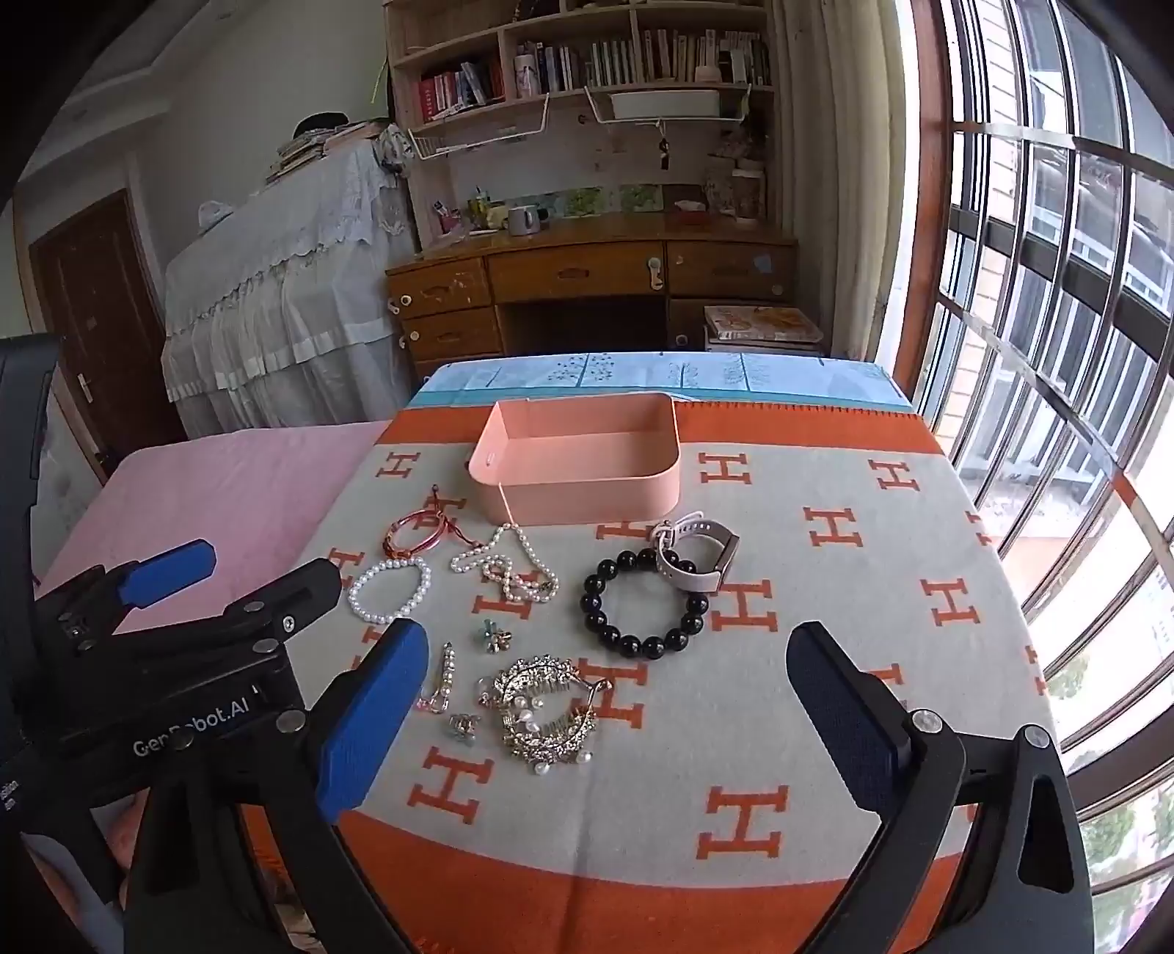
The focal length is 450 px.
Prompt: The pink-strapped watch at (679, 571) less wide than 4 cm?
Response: no

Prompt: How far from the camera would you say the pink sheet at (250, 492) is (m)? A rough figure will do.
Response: approx. 0.70 m

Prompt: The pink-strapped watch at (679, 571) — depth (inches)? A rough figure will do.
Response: approx. 12 in

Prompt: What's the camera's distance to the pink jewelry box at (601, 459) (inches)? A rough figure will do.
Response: approx. 17 in

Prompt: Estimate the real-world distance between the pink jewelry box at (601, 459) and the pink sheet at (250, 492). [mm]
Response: approx. 766 mm

